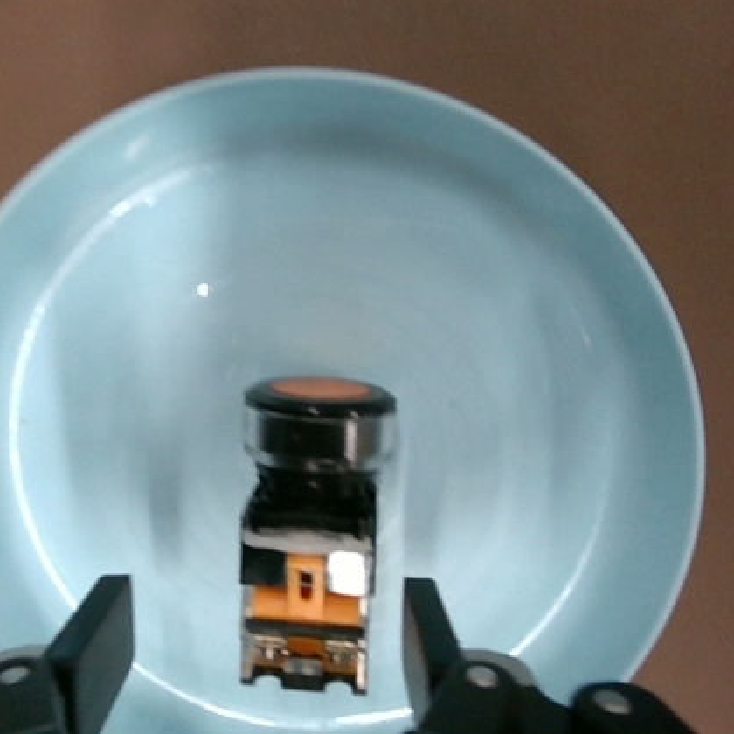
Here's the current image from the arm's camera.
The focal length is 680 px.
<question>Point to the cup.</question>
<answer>not in view</answer>
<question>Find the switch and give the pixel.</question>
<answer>(317,505)</answer>
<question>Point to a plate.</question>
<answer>(93,297)</answer>
